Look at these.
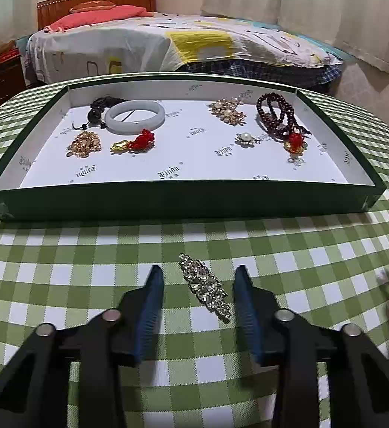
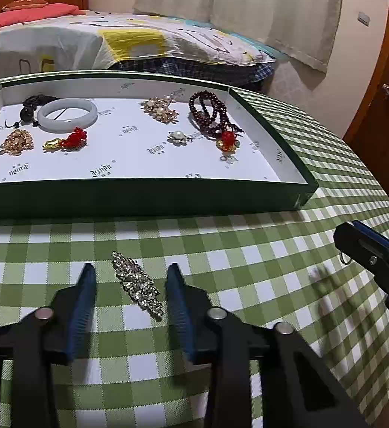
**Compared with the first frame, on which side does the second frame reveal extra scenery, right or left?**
Right

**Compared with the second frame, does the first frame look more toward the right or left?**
Left

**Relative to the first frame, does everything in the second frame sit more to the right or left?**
Left

